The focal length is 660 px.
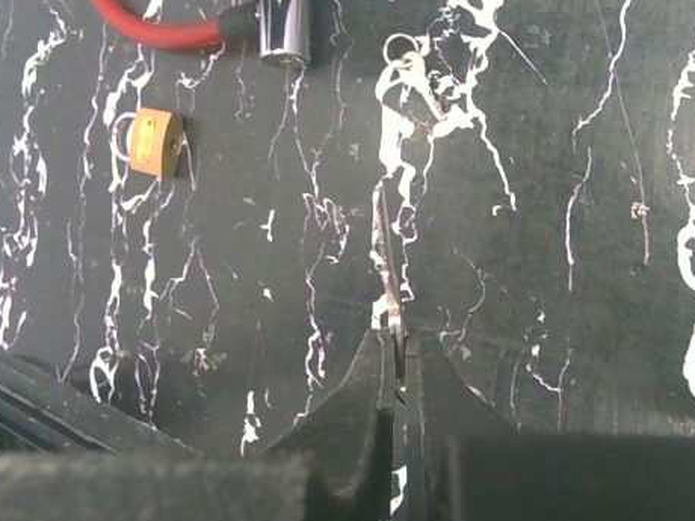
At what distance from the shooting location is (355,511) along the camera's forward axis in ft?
0.151

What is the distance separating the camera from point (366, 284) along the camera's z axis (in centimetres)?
30.1

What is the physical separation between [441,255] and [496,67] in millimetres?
81

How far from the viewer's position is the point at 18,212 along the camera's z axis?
0.497 m

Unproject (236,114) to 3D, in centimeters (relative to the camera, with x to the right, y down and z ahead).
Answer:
(-5.8, -7.8, 35.6)

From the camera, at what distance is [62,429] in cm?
46.1

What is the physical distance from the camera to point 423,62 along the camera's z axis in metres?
0.283

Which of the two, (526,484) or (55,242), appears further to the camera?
(55,242)

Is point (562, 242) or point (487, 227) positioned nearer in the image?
point (562, 242)

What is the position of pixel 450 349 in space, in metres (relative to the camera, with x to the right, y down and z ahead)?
(0.044, 0.037, 0.273)

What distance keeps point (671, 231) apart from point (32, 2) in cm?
46.6

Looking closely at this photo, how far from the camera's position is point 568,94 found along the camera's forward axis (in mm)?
242

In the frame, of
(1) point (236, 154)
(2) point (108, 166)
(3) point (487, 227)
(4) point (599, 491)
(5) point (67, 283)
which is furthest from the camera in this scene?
(5) point (67, 283)

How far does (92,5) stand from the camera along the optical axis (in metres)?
0.442

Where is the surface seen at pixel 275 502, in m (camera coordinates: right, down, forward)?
(-0.004, 0.012, 0.033)

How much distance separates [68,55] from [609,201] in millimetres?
381

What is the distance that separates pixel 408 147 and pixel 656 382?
141 millimetres

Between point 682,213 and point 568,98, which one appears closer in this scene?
point 682,213

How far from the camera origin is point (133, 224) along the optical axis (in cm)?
41.2

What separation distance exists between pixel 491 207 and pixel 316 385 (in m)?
0.124

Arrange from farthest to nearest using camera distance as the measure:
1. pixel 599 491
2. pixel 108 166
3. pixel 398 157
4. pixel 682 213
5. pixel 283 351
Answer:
1. pixel 108 166
2. pixel 283 351
3. pixel 398 157
4. pixel 682 213
5. pixel 599 491

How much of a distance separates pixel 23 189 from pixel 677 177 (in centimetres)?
44.3

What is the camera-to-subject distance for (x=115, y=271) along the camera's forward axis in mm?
423
